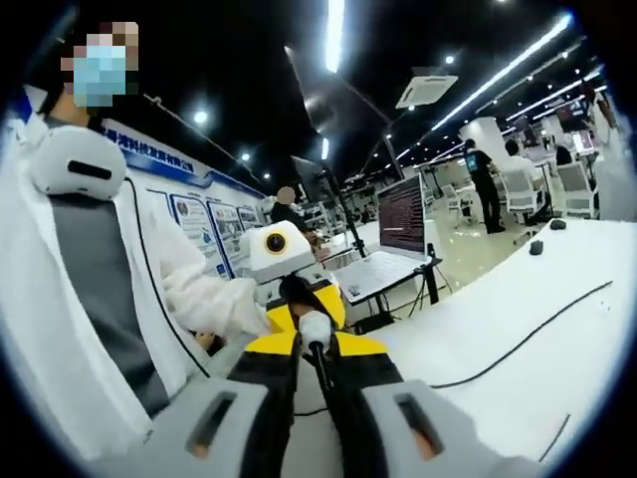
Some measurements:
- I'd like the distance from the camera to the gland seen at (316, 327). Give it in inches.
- 4.7in
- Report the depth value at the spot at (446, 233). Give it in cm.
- 379.2cm
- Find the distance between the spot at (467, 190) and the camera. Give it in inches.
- 132.4in
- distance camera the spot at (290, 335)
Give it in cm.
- 10.6cm
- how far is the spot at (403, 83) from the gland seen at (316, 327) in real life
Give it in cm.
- 320.0cm
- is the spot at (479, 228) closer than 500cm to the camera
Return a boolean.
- true
